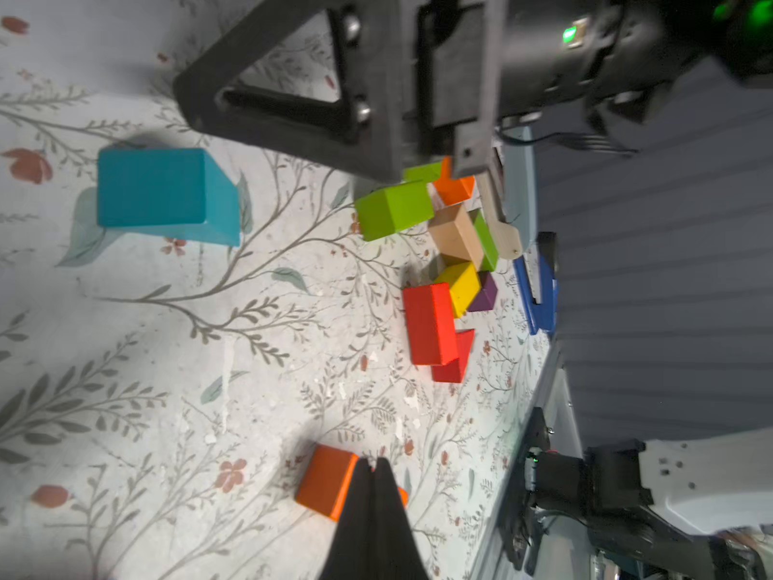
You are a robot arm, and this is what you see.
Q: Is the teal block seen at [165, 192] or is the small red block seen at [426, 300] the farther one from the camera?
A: The small red block
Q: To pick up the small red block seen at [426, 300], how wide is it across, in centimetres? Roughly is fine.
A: 4 centimetres
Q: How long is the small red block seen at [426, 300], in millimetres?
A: 58 millimetres
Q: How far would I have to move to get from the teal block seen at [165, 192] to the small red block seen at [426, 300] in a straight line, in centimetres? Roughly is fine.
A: 19 centimetres
